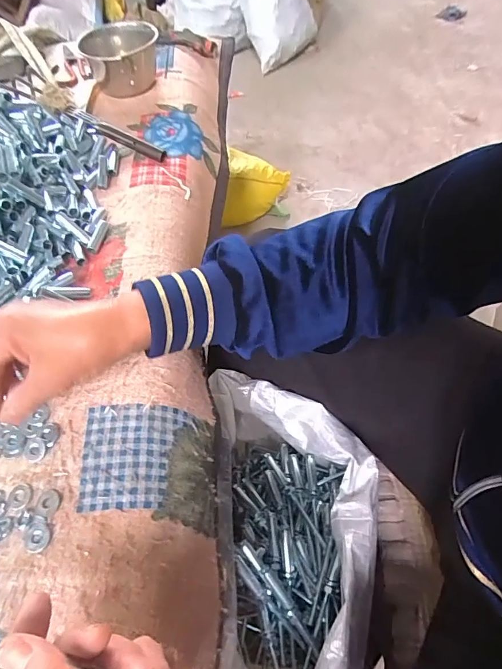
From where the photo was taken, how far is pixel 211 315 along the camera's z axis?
0.299 m

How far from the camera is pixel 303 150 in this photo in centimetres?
153.5

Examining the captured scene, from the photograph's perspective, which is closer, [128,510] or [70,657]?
[70,657]

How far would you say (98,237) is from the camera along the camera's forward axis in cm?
46.5

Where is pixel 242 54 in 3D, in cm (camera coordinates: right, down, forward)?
(-4.1, -121.5, 190.7)

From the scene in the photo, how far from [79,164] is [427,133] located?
149.7 cm

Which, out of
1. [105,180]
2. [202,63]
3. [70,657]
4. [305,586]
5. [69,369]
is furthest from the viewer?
[202,63]

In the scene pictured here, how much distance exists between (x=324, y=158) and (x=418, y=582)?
4.543 feet

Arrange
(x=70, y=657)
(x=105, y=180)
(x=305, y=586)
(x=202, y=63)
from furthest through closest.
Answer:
1. (x=202, y=63)
2. (x=105, y=180)
3. (x=305, y=586)
4. (x=70, y=657)

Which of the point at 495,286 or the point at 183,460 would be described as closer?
the point at 495,286

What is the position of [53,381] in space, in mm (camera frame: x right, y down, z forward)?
(-135, 32, 276)

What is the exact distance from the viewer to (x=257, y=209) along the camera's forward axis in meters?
1.284

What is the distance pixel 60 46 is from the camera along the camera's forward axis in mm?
796

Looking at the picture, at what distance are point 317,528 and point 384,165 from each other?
1418mm

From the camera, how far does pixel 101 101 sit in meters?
0.662

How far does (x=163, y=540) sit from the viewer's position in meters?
0.282

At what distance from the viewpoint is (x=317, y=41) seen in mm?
2083

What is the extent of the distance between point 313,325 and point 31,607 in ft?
0.854

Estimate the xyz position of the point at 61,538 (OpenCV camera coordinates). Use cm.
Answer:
(-13.4, 14.4, 28.0)

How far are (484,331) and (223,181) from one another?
0.443 meters

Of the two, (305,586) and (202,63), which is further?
(202,63)

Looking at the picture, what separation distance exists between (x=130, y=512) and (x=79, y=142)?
1.600 ft

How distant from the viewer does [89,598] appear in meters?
0.254
